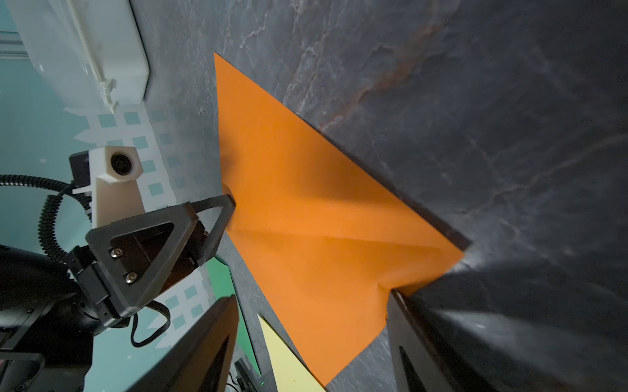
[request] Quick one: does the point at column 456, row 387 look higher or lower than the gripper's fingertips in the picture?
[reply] lower
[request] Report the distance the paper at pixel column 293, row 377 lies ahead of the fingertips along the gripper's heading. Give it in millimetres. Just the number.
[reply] 64
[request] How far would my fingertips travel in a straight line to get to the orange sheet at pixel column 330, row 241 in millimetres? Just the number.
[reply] 37
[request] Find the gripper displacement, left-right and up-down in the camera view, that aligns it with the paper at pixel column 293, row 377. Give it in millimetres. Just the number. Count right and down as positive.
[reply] (-18, +186)
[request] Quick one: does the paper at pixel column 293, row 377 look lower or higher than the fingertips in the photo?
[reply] lower
